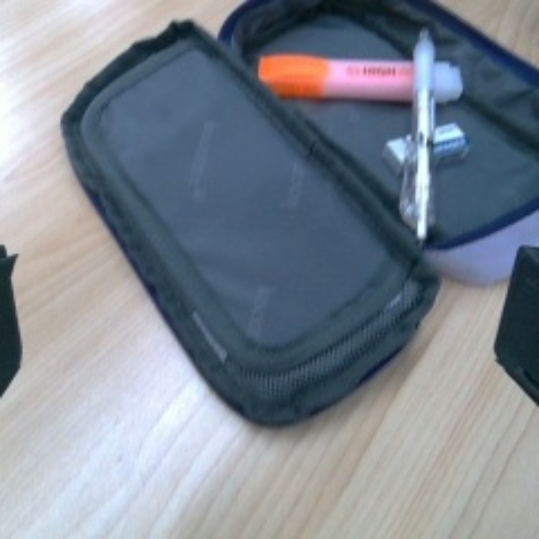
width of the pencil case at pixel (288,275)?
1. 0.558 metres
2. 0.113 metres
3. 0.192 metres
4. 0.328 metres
2.
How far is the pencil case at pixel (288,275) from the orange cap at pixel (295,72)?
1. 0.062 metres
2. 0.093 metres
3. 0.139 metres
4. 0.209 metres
3.
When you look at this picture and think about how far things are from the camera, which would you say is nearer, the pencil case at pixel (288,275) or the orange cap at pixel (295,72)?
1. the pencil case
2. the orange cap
1.
